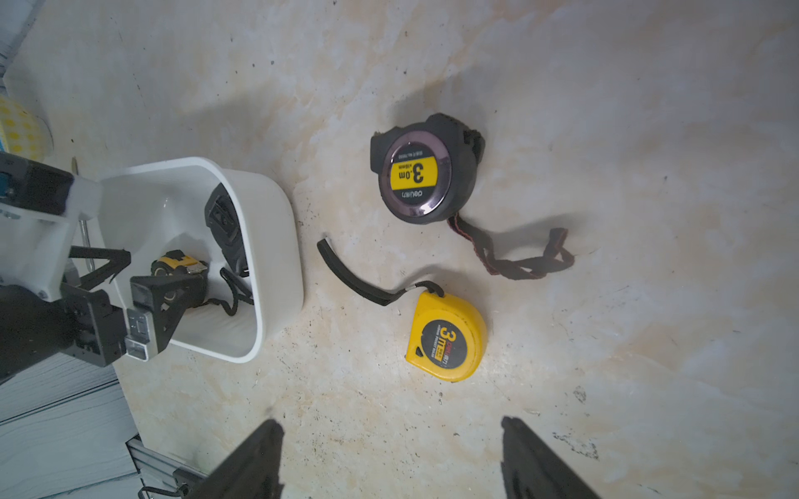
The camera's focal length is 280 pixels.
Q: Tell me whether the round black tape measure at (425,156) is above or below the gripper axis in the wrist view, and how far. Measure in centimetres. A rough figure will do.
A: 7 cm up.
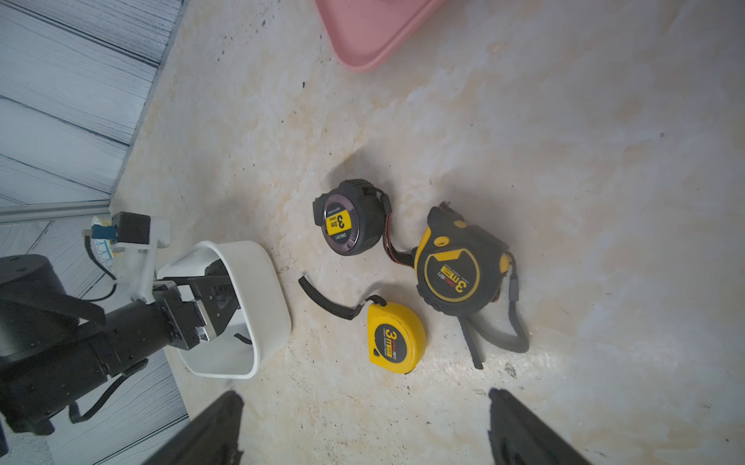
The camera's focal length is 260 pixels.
Q: Tell me whether the pink tray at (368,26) is above or below the gripper axis in the wrist view, and how far. Measure in centimetres. A rough figure will do.
A: 14 cm up.
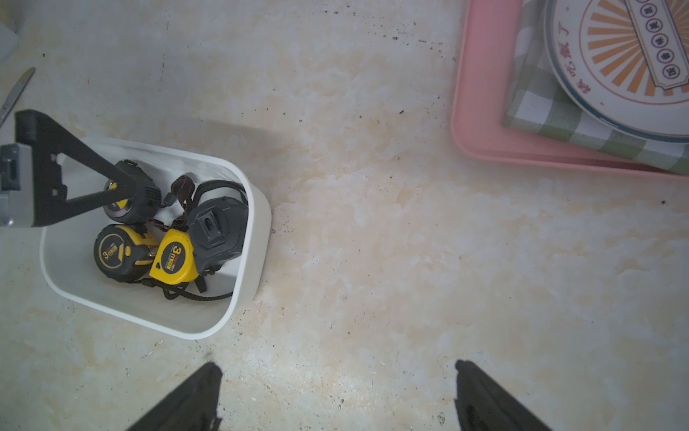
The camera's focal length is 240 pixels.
Q: Tell me whether the pink tray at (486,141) is above or below the gripper axis in the wrist view, and how far. Measure in centimetres. A rough figure will do.
A: 5 cm up.
